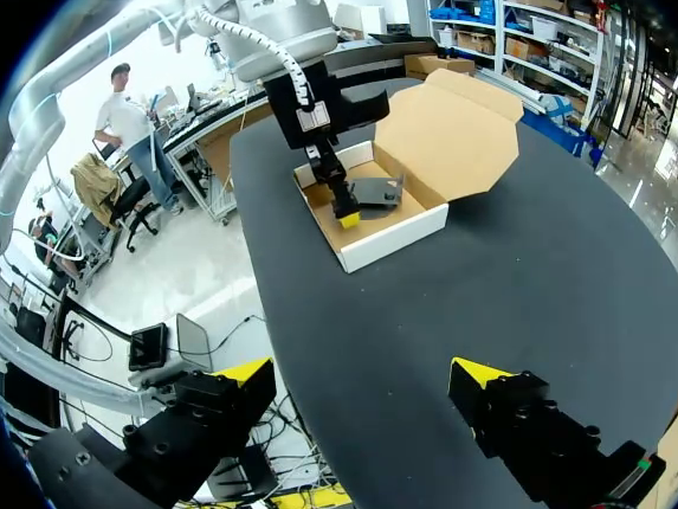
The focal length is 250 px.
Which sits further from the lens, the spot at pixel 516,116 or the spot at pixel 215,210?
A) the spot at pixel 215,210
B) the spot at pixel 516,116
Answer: A
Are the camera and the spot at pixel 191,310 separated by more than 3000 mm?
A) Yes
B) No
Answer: B
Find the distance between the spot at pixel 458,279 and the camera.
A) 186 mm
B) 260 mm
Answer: B
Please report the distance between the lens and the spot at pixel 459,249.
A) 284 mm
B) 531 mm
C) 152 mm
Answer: A
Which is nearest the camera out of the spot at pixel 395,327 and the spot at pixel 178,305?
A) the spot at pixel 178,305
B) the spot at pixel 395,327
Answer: B
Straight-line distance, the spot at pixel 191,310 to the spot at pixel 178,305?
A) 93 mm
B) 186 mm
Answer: B
